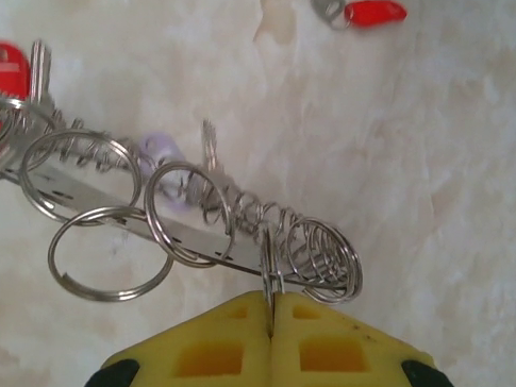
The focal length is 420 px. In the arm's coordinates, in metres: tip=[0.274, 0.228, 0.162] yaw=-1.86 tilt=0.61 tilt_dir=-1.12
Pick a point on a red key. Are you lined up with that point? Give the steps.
Red key: at (0, 64)
Going straight down, the gripper lands at: (141, 209)
Offset right in the picture ~ -0.062 m
Offset up in the picture ~ 0.073 m
Picture right, in the arm's axes = (cos(yaw), sin(yaw)) = (cos(-1.86), sin(-1.86)) = (-0.285, -0.958)
Picture up, in the arm's axes = (-sin(yaw), cos(yaw)) = (0.958, -0.285)
Move = offset right * picture right + offset up * picture up = -0.062 * (-0.285, -0.958) + 0.073 * (0.958, -0.285) = (0.088, 0.039) m
New position = tip + move = (0.274, 0.228) + (0.088, 0.039) = (0.362, 0.267) m
Length of the move = sqrt(0.088**2 + 0.039**2) = 0.096 m
Lined up (within 0.02 m)? 0.096 >= 0.02, so no
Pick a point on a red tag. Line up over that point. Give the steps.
Red tag: at (365, 13)
Going straight down, the gripper lands at: (141, 209)
Offset right in the picture ~ 0.141 m
Offset up in the picture ~ 0.119 m
Picture right, in the arm's axes = (cos(yaw), sin(yaw)) = (cos(-1.86), sin(-1.86)) = (-0.285, -0.958)
Picture up, in the arm's axes = (-sin(yaw), cos(yaw)) = (0.958, -0.285)
Move = offset right * picture right + offset up * picture up = 0.141 * (-0.285, -0.958) + 0.119 * (0.958, -0.285) = (0.074, -0.169) m
New position = tip + move = (0.274, 0.228) + (0.074, -0.169) = (0.348, 0.059) m
Length of the move = sqrt(0.074**2 + (-0.169)**2) = 0.184 m
Lined up to begin with (within 0.02 m)? 0.184 >= 0.02, so no
